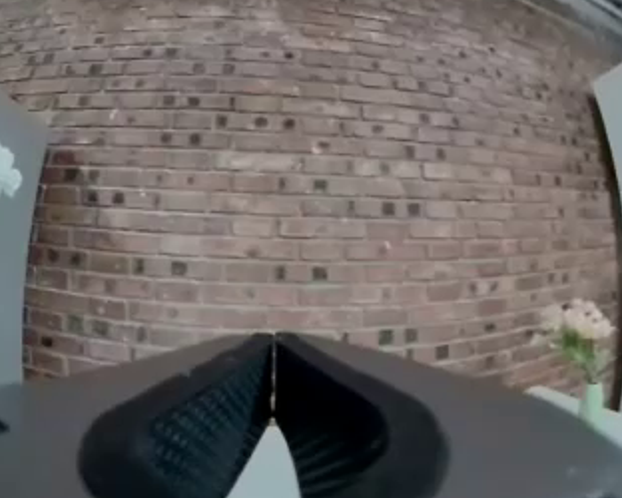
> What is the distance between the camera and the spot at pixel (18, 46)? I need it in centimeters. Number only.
61.7
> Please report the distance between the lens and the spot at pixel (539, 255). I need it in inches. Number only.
37.1
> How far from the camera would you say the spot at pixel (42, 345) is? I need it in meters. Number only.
0.661
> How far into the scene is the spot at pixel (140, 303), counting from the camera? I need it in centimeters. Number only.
71.9
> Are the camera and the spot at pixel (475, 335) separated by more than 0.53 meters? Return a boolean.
True
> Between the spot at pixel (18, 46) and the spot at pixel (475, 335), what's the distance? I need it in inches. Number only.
72.0
